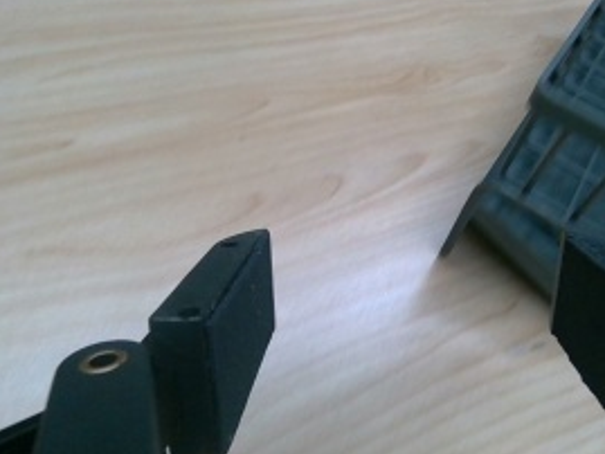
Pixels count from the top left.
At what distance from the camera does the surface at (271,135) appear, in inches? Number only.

10.4

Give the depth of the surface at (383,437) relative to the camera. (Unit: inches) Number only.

7.3

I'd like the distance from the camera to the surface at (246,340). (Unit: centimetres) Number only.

8.2

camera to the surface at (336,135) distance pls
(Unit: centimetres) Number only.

26.9

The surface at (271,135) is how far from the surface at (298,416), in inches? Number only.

5.7

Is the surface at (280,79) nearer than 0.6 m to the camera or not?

yes

